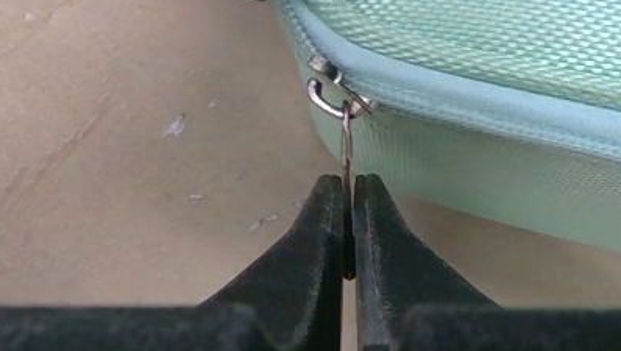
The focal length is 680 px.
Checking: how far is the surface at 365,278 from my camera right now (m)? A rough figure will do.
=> 0.09 m, roughly.
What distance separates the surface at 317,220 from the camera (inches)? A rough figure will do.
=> Depth: 4 in.
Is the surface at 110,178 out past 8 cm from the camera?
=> Yes
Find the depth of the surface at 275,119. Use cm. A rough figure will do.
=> It's roughly 21 cm from the lens.
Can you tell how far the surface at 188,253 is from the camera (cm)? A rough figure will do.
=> I'd estimate 20 cm.
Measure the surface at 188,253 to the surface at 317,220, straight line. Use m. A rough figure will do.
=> Roughly 0.10 m.
